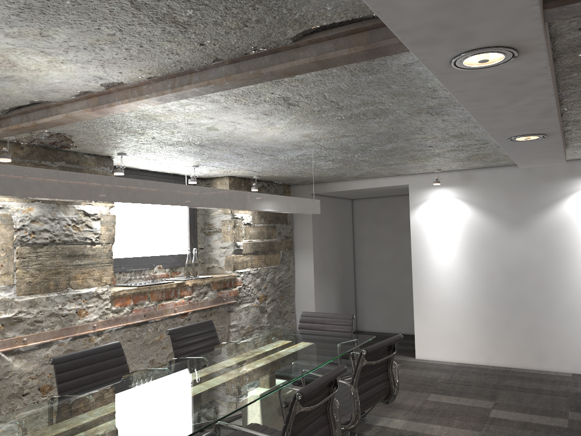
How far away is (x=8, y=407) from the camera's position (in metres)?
3.28

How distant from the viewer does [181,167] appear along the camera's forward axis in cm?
477

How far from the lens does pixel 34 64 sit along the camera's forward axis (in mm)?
1949

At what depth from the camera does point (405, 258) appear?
24.0ft

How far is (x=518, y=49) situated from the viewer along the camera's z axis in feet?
5.14

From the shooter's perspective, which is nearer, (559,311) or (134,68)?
(134,68)

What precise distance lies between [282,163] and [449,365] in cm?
290

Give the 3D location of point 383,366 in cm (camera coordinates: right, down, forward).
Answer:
(57, 91, 308)

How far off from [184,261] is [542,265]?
12.3 ft

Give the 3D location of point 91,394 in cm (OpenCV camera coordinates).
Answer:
(-98, 87, 247)

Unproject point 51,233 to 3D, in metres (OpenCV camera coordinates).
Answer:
(-1.71, 0.11, 3.59)

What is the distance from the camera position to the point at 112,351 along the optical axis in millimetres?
3060

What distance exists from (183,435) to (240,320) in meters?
3.63

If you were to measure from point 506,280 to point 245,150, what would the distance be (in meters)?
3.23

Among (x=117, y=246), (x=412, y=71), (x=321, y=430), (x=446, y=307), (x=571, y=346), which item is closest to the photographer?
(x=412, y=71)

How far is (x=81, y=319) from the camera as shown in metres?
3.78

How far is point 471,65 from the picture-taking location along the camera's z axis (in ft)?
5.56

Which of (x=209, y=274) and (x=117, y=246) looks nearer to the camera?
(x=117, y=246)

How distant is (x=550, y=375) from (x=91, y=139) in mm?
4740

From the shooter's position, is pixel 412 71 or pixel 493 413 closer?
pixel 412 71

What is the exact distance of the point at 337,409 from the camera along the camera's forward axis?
8.09 feet

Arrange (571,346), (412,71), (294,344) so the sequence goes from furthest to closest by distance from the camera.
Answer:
(571,346) > (294,344) > (412,71)

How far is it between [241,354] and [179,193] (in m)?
1.24
